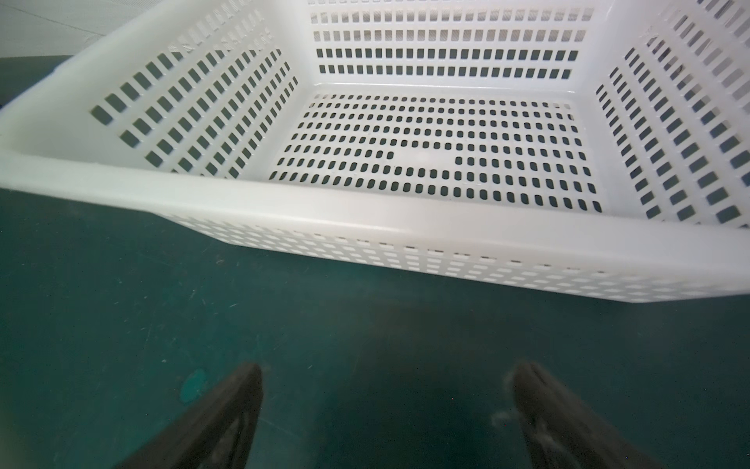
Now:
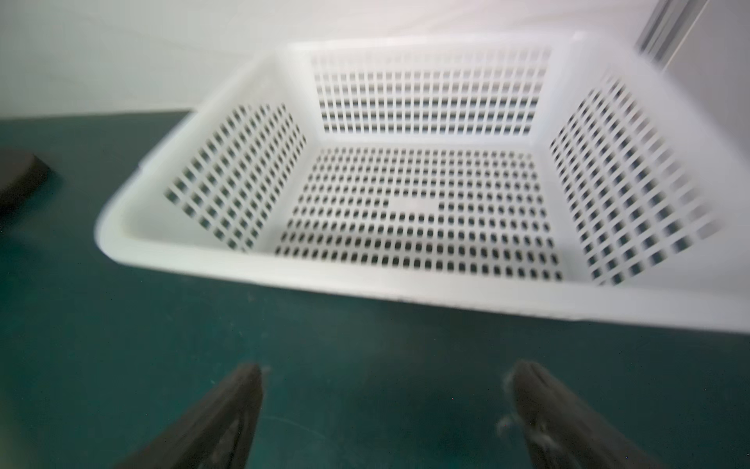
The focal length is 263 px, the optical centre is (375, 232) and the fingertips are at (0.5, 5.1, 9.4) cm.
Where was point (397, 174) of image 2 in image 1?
[405, 123]
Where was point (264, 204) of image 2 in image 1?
[240, 149]
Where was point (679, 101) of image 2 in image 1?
out of view
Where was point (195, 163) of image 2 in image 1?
[141, 78]
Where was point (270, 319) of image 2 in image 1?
[242, 287]
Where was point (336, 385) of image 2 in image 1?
[320, 372]
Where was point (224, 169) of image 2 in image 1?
[185, 94]
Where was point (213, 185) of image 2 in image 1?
[167, 112]
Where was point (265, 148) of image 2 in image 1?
[242, 79]
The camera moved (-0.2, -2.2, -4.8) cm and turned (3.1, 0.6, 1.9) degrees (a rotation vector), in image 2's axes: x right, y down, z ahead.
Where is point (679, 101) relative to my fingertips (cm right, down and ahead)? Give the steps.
In image 1: out of view, so can't triangulate
Depth ≈ 17.2 cm
Right of the camera ≈ 20.0 cm
Down from the camera ≈ -8.0 cm
From the fingertips = (right, down, depth) - fingertips = (20.0, -8.0, 17.2) - (0.5, 5.1, 9.4) = (19.5, -13.1, 7.8) cm
Would closing now pinch that exact spot? no
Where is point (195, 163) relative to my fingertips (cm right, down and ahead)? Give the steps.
In image 1: (141, 78)
Lens distortion: small
Without the rotation = (141, 78) rotated by (-3.1, -0.6, -1.9) degrees = (138, 103)
Disparity in y = 103 - 163 = -60 px
Pixels from centre = 103 - 232 = -129 px
Depth = (focal length * move down - pixels from centre * move ahead) / disparity = (263 * (-2.2) - (-129) * (-4.8)) / (-60) = (-578.6 - 619.2) / (-60) = -1197.8 / (-60) = 20.0 cm
Right of the camera ≈ -13.7 cm
Down from the camera ≈ -4.9 cm
From the fingertips = (right, down, depth) - fingertips = (-13.7, -4.9, 20.0) - (0.5, 5.1, 9.4) = (-14.2, -10.0, 10.6) cm
Would closing now pinch that exact spot? no
